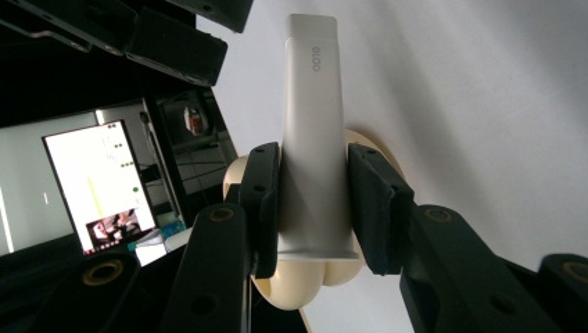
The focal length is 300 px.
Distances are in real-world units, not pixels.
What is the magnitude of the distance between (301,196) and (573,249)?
0.11 m

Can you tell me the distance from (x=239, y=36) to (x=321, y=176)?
331 millimetres

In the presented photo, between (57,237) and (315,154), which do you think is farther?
(57,237)

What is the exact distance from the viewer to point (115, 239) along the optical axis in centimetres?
127.9

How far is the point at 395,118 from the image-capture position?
0.597 feet

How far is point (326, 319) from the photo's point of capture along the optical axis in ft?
1.28

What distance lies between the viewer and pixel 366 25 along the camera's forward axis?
180 millimetres

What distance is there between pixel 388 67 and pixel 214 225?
148 millimetres

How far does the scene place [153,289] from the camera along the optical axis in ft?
0.21

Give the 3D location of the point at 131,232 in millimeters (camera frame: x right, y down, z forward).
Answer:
(-705, 289, 1302)

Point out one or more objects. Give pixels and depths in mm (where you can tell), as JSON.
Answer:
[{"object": "flat white plastic handle", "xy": [312, 132]}, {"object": "lit screen", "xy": [97, 188], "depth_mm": 1271}]

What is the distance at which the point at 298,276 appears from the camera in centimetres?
15.9

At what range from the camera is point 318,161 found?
0.09 m

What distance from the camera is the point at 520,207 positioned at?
0.13 meters

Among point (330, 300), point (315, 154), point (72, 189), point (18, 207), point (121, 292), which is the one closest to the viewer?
point (121, 292)

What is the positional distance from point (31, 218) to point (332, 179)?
241.9 cm

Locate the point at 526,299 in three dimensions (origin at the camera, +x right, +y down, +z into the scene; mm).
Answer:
(38, 21, 48)

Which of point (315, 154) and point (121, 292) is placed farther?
point (315, 154)
